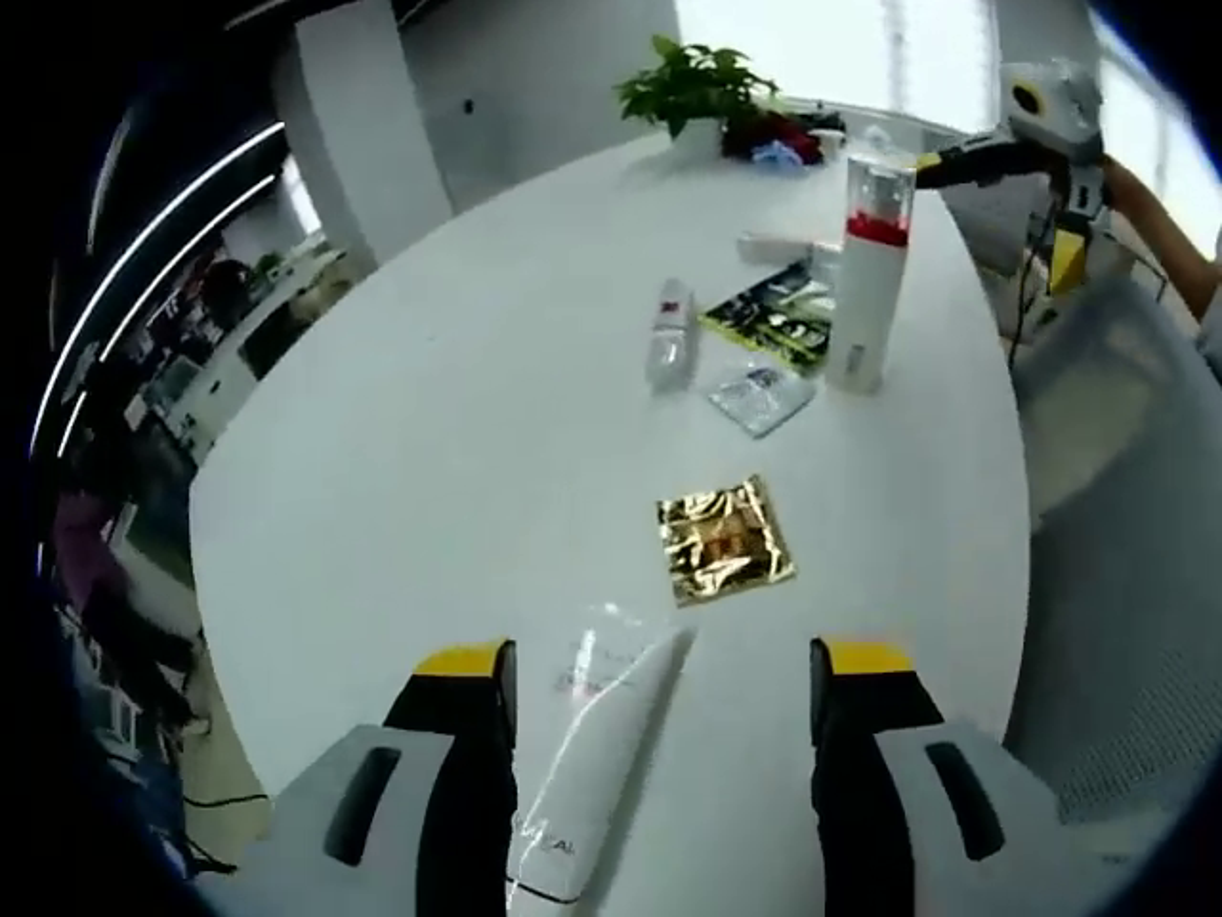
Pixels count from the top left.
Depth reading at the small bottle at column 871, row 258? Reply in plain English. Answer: The depth is 0.179 m.
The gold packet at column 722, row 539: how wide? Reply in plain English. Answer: Somewhere near 0.062 m.
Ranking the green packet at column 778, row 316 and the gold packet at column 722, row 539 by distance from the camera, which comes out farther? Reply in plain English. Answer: The green packet, it's more distant.
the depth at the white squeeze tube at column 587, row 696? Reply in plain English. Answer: Close to 0.177 m.
